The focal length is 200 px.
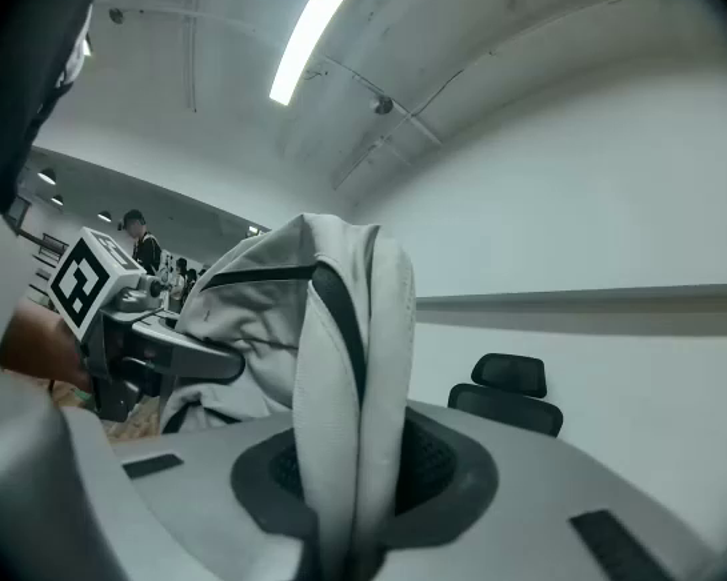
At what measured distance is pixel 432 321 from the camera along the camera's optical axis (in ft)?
4.415

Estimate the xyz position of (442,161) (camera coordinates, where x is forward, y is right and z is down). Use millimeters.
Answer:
(1567, 704, -1173)

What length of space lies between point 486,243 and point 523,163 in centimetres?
59.3

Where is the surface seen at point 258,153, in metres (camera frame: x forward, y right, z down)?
(2.208, -1.409, -1.801)

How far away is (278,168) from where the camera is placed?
2.375 metres

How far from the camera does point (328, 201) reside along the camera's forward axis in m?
2.801

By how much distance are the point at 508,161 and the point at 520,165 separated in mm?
109

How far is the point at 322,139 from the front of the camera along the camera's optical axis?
81.83 inches

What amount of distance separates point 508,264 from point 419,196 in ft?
3.745

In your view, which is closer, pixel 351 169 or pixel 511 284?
pixel 511 284

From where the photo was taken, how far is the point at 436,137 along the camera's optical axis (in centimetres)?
159.3

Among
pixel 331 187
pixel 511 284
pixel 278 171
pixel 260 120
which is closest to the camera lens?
pixel 511 284

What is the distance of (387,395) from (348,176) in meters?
2.905

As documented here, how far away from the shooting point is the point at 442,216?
1391 millimetres

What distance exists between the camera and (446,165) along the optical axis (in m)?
1.507

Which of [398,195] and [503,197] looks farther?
[398,195]

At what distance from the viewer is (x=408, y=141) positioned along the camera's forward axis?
1.760 meters

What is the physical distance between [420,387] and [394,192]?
6.479ft

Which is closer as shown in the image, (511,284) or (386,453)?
(386,453)

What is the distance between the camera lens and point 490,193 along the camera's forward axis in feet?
3.520

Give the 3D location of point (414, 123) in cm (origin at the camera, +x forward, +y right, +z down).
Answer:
(149.0, 44.7, -153.1)

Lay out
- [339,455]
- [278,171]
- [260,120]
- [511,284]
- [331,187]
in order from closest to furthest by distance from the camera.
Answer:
[339,455] < [511,284] < [260,120] < [278,171] < [331,187]

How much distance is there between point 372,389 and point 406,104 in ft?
7.095
